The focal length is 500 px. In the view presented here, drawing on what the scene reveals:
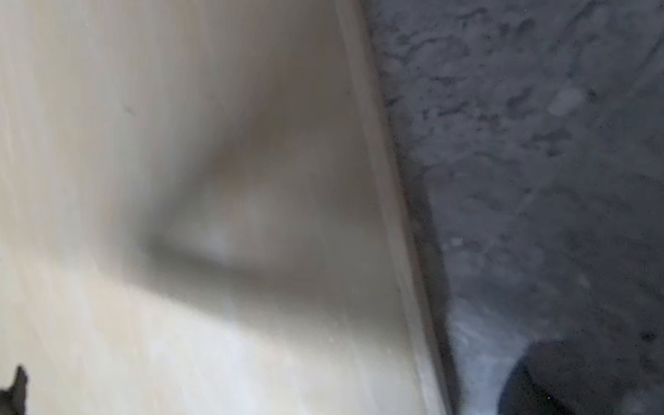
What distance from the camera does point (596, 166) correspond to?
86 millimetres

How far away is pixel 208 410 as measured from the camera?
124 millimetres

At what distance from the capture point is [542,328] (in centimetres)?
9.7

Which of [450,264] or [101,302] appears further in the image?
[101,302]

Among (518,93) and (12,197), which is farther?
(12,197)

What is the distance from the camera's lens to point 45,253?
122mm

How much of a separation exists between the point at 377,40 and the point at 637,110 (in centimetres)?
4.2

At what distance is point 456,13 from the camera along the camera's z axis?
0.274 feet

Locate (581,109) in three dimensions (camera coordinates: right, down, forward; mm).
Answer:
(39, -15, 84)

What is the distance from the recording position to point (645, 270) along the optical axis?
9.0cm

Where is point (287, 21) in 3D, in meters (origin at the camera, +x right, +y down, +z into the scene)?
(-0.009, -0.033, 0.090)

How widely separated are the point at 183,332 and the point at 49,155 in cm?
5.1

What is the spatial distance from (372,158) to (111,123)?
0.191 feet

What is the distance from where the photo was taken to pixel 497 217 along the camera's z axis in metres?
0.09

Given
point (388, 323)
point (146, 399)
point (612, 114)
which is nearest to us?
point (612, 114)

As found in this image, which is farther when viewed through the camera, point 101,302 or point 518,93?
point 101,302

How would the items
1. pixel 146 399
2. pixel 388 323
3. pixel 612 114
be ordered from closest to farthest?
1. pixel 612 114
2. pixel 388 323
3. pixel 146 399

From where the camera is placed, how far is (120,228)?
4.47 inches

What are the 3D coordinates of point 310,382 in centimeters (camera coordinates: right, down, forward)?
(-0.6, 3.5, 11.4)

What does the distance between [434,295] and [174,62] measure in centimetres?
6.7

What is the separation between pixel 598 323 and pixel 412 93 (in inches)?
1.90

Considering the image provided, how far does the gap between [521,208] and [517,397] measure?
3.3 cm

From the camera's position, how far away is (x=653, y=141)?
3.26 inches
